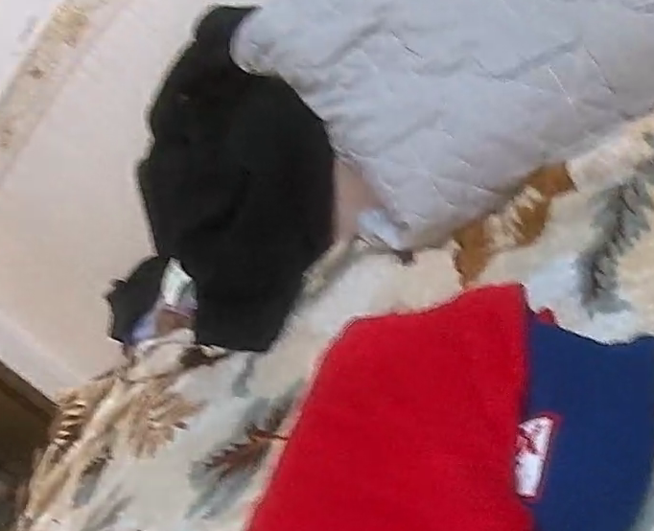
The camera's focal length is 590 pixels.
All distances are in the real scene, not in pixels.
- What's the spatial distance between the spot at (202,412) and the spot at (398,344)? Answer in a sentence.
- Between the spot at (202,412) and the spot at (398,344), the distance is 334 mm.
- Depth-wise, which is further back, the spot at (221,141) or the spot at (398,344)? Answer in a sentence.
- When the spot at (221,141) and the spot at (398,344) are compared by camera distance, the farther is the spot at (221,141).
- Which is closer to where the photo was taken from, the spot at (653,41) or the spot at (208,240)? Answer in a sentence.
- Between the spot at (653,41) and the spot at (208,240), the one closer to the camera is the spot at (653,41).
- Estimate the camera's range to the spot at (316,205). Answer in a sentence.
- The spot at (316,205) has a depth from the camera of 712 mm.
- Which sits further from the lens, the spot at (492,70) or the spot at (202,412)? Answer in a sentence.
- From the camera's viewpoint, the farther of the spot at (202,412) and the spot at (492,70) is the spot at (202,412).
